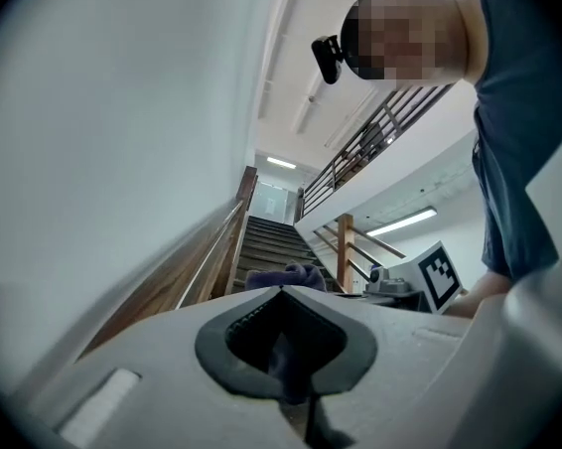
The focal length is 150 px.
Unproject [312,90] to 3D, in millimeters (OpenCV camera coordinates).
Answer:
(807, -3496, 3034)

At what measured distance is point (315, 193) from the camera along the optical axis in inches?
126.21

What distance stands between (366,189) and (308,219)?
1.48 m

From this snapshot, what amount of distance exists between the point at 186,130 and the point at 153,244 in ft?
0.87

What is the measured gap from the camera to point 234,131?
683 millimetres

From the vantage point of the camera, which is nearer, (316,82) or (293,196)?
(316,82)

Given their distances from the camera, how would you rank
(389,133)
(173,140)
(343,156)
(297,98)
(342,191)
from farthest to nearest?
(297,98), (343,156), (342,191), (389,133), (173,140)

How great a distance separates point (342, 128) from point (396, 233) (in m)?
3.47

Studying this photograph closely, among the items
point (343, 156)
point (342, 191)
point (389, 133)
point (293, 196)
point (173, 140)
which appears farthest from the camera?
point (293, 196)

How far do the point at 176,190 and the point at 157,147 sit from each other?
0.14 metres

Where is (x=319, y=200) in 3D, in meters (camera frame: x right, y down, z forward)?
(0.871, -0.552, 3.313)

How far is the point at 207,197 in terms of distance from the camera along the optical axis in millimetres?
594

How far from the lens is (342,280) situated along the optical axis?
1.62 m

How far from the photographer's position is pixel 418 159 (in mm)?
933

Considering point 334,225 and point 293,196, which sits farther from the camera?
point 293,196

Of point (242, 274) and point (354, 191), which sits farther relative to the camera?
point (354, 191)

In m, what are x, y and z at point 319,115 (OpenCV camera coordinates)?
(1.111, -3.174, 3.670)

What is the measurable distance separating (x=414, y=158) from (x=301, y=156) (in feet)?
12.68

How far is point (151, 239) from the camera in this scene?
0.26m

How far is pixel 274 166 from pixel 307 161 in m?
1.28

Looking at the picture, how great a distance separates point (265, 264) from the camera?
1748mm

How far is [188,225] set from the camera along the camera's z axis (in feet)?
1.52

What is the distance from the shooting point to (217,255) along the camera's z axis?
0.71 meters
